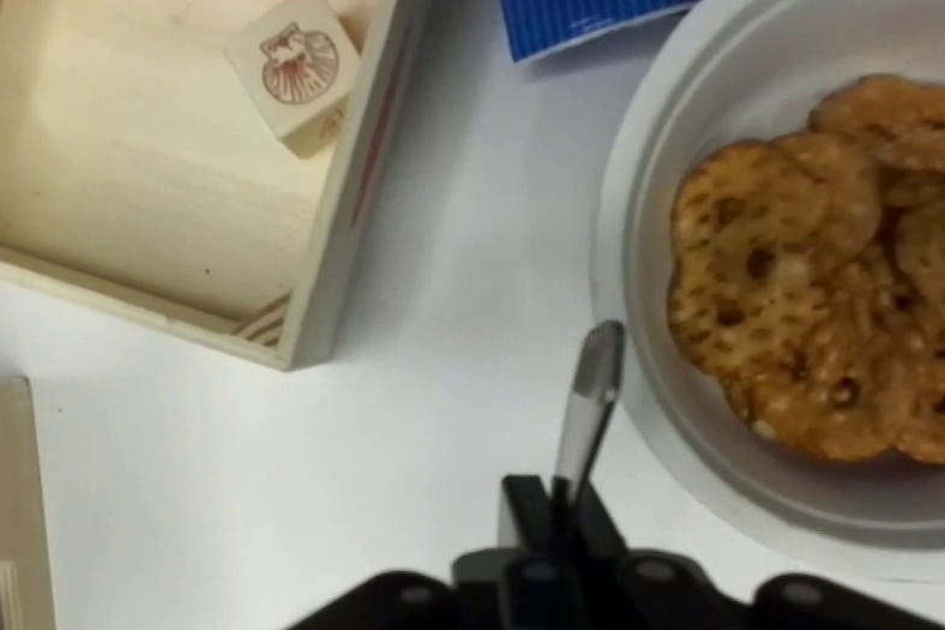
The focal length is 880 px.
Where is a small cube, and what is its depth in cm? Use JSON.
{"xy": [293, 55], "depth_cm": 22.9}
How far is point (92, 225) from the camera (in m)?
0.271
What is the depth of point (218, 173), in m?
0.265
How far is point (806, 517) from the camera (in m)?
0.213
